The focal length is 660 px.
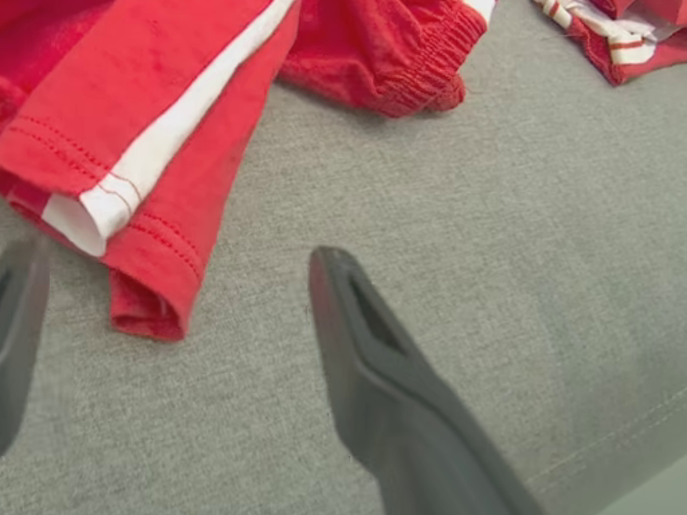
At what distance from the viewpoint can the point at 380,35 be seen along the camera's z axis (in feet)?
0.847

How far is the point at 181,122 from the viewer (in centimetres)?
18.4

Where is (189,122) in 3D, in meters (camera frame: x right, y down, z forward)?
(-0.043, -0.040, 0.186)

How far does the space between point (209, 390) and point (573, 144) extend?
10.01 inches

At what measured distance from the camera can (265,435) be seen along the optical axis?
20.0 cm

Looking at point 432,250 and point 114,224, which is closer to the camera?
point 114,224

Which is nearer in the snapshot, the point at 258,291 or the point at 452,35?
the point at 258,291

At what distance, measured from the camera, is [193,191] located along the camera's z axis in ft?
0.612

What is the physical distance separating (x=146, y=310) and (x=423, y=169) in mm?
150

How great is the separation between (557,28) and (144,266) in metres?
0.353

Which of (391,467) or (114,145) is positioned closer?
(391,467)

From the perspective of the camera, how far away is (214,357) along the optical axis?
0.650 feet

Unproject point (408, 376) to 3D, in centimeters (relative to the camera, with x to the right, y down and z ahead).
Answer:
(0.7, 1.4, 8.3)

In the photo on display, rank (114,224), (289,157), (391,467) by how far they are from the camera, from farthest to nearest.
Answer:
1. (289,157)
2. (114,224)
3. (391,467)

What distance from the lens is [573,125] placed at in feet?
1.256

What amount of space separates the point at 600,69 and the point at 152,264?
1.149 ft

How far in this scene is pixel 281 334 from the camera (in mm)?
216

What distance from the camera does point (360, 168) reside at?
0.890 feet

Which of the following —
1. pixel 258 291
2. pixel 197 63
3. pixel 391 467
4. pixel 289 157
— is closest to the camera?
pixel 391 467

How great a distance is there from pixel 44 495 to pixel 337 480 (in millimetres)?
92

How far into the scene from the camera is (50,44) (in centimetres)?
18.9

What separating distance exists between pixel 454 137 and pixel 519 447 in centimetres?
13.4

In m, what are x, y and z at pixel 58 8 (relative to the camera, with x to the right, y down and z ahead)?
(-0.088, -0.080, 0.190)
